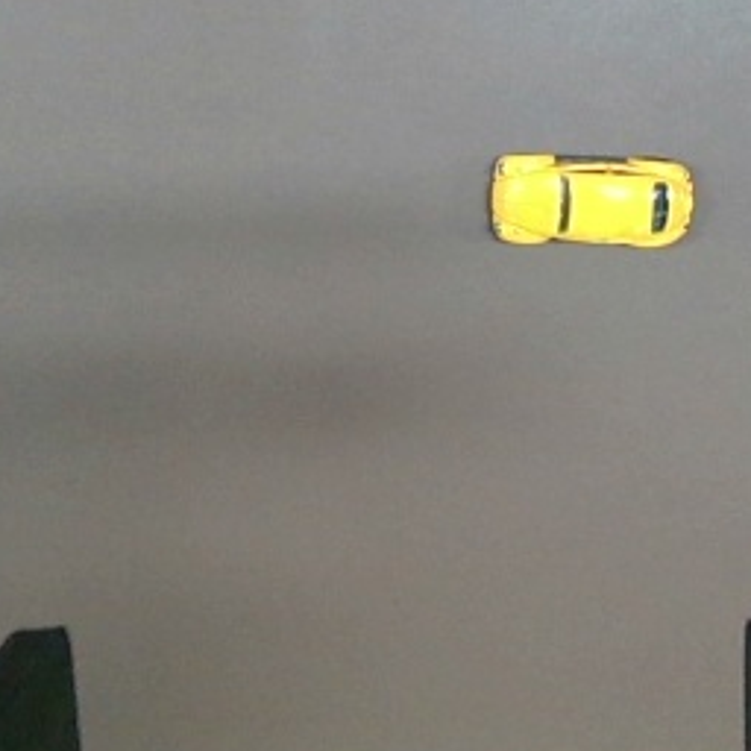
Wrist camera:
Input: Where along the depth axis is the yellow beetle car, counting from the camera?
Output: 598 mm
Input: Please check if the yellow beetle car's width goes beyond 90 mm.
Output: No
Input: Let me know the length of the yellow beetle car.
Output: 106 mm
